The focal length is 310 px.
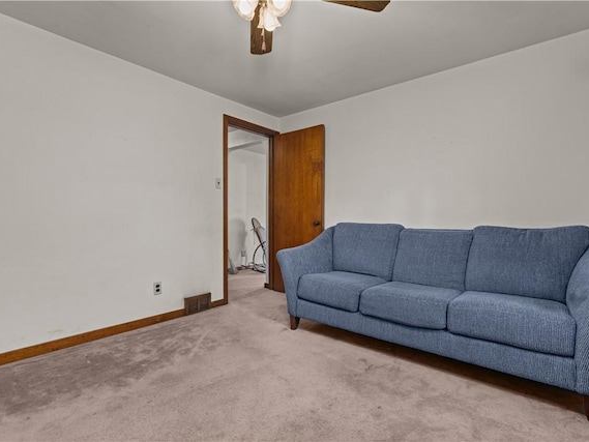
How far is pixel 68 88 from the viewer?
2422mm

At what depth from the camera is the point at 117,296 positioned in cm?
269

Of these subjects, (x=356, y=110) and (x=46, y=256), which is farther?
(x=356, y=110)

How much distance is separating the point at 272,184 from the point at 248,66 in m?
1.69

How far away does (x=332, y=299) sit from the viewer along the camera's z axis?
2424mm

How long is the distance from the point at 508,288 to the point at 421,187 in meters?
1.20

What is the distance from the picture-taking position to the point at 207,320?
2988 mm

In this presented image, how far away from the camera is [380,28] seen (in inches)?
86.1

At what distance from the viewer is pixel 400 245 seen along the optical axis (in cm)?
275

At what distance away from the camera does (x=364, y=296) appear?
2.26m

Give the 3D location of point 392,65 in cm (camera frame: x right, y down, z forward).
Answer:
(87, -138, 275)

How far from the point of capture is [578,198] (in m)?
2.20

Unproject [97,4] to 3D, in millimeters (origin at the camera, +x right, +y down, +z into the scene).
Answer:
(-1239, -1365, 2011)

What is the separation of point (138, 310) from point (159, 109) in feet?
6.10

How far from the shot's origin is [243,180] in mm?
6125

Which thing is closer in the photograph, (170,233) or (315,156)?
(170,233)

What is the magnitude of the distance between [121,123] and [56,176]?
0.68 m

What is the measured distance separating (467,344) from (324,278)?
1106 mm

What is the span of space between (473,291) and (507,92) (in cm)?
164

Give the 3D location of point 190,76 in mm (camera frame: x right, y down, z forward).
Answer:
(-985, -1385, 3018)

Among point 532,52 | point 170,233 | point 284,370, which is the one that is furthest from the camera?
point 170,233

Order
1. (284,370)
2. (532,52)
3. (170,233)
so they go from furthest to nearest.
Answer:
(170,233), (532,52), (284,370)

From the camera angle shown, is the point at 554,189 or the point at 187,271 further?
the point at 187,271
